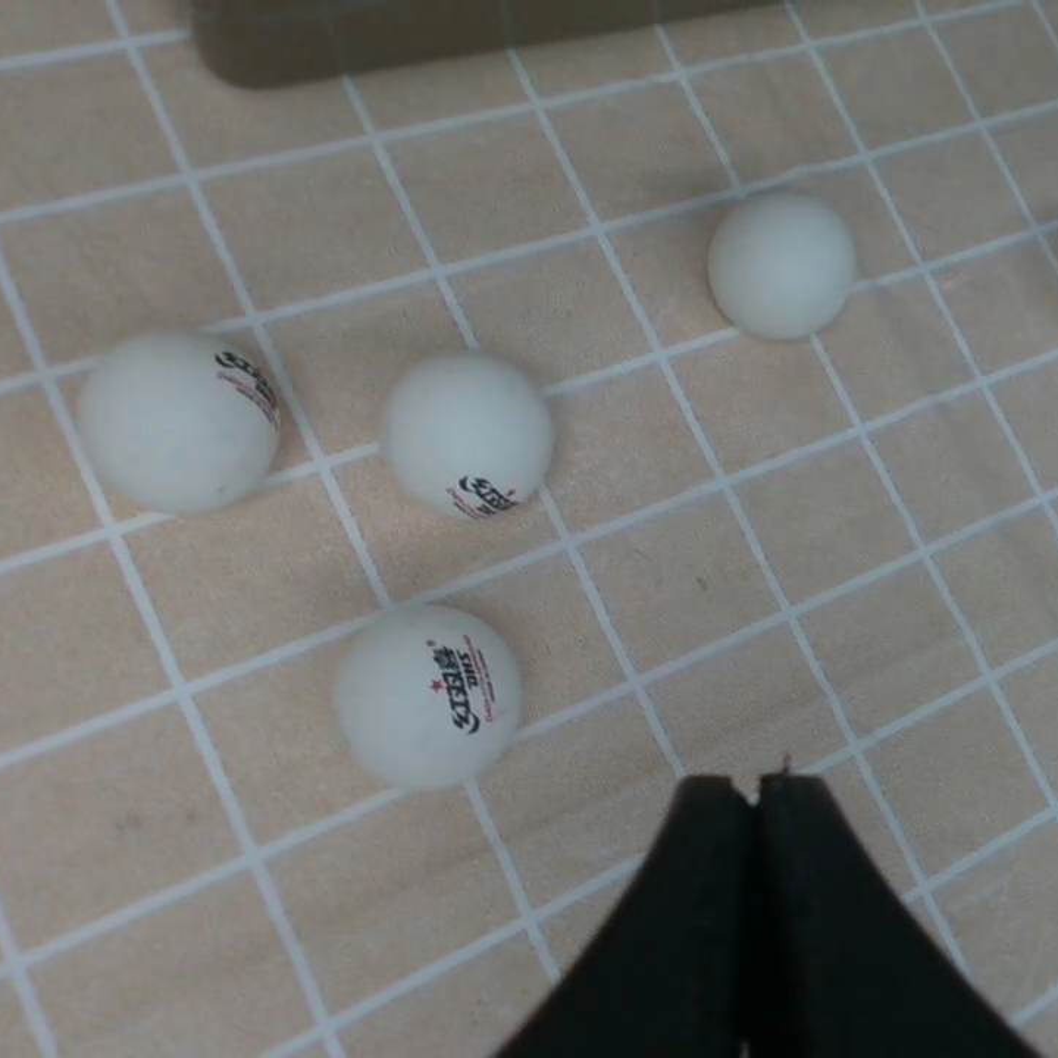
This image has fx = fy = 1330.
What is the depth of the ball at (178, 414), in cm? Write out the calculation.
Real size: about 3.9 cm
Endpoints: (178, 331), (178, 513)
Apparent size = 513 - 331 = 182 px
Depth = focal length * real size / apparent size = 1330 * 3.9 / 182 = 28.5 cm
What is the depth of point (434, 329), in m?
0.344
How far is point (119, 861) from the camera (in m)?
0.280
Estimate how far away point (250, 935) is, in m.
0.285
